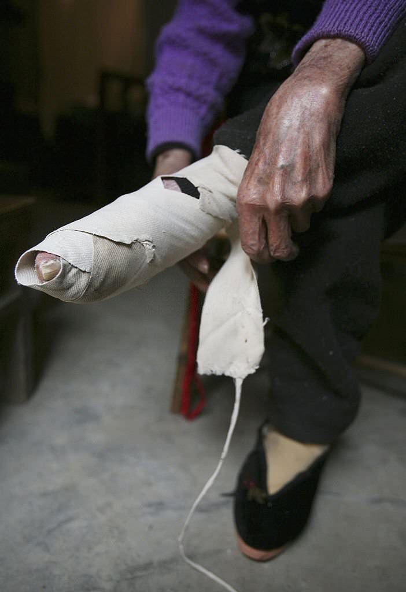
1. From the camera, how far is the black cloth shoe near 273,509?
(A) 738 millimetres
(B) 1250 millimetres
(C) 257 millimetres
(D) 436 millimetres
A
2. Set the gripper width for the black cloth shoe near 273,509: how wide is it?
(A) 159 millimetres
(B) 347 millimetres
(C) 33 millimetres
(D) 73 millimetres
D
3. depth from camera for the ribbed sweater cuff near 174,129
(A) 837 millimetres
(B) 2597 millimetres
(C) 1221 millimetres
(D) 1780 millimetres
A
